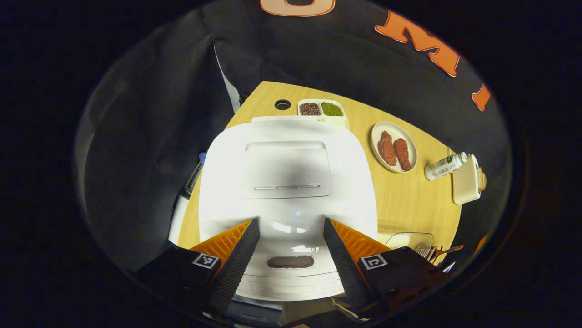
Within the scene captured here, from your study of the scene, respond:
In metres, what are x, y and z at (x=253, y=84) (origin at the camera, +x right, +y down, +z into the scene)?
(-0.236, -0.575, 0.763)

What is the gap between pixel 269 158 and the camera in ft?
0.640

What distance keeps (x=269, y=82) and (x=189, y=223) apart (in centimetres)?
67.0

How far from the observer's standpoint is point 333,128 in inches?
8.74

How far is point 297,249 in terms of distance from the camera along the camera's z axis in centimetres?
14.4

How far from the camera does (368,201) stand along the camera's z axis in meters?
0.169

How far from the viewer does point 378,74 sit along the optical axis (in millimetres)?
380

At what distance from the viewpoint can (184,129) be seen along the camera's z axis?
613 mm

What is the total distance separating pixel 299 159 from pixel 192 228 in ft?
1.231

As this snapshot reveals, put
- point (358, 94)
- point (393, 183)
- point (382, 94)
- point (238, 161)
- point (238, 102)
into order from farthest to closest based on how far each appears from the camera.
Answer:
1. point (238, 102)
2. point (358, 94)
3. point (382, 94)
4. point (393, 183)
5. point (238, 161)

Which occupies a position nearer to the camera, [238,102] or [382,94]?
[382,94]

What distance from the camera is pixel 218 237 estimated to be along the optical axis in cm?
10.0

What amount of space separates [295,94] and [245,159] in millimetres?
436

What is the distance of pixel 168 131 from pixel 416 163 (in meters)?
1.015

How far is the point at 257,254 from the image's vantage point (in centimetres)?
13.8

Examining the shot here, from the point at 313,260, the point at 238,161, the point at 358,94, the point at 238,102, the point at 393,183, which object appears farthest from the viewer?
the point at 238,102

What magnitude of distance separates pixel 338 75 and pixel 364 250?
65.8 centimetres

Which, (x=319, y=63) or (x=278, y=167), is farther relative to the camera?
(x=319, y=63)

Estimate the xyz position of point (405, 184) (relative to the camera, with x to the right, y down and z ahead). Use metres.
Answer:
(0.350, 0.068, 0.339)

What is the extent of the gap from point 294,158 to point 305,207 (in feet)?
0.249

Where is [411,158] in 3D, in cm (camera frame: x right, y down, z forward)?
(40.5, -2.4, 36.4)

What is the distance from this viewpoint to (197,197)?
34.7cm
